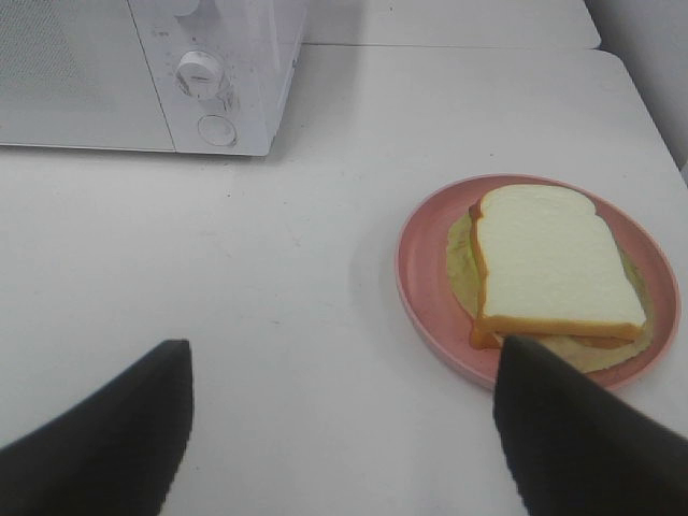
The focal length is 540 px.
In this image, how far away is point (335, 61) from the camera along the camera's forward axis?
0.673 meters

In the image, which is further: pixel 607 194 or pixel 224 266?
pixel 607 194

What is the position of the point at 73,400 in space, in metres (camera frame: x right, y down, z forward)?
(-0.188, 0.114, 0.378)

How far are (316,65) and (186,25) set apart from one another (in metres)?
0.257

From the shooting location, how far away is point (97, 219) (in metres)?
0.496

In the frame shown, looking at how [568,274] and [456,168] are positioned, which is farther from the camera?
[456,168]

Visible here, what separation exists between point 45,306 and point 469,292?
33.3 centimetres

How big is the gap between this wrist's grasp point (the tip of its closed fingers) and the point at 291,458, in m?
0.255

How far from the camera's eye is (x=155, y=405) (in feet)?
0.319

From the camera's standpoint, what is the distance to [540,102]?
608 millimetres

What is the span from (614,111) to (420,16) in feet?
0.964

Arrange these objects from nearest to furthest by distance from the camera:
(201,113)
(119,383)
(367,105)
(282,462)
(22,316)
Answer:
(119,383), (282,462), (22,316), (201,113), (367,105)

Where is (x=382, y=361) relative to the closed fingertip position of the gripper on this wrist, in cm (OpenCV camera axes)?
(2.8, 6.0, 27.1)

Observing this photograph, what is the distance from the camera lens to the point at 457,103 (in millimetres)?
608

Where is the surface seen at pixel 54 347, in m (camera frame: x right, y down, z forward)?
(-0.217, 0.083, 0.406)

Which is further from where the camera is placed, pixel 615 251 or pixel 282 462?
pixel 615 251

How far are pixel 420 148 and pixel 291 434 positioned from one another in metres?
0.319

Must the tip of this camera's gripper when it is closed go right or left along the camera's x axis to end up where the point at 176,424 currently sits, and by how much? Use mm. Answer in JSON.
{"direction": "left", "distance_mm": 34}

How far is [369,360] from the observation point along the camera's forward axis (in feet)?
1.288

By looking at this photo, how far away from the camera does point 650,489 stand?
2.62 inches

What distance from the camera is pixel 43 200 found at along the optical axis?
0.514 meters

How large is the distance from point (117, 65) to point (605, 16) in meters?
0.658

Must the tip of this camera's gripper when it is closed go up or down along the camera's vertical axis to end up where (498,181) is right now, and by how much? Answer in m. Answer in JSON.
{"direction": "up", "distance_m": 0.082}

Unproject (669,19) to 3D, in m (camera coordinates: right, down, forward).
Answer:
(0.365, -0.244, 0.608)

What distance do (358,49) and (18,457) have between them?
0.676m

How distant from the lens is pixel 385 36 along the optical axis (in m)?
0.714

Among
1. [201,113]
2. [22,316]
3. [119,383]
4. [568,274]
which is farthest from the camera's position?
[201,113]
